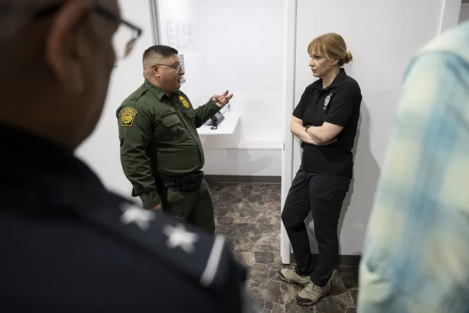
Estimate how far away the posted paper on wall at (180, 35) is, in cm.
327.9
